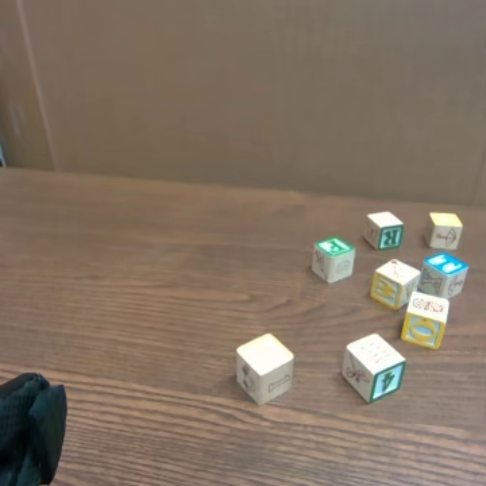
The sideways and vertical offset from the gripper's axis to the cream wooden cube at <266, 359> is 0.1 in right and 5.0 in down.
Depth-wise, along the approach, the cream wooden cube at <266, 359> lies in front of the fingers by 6.3 in.
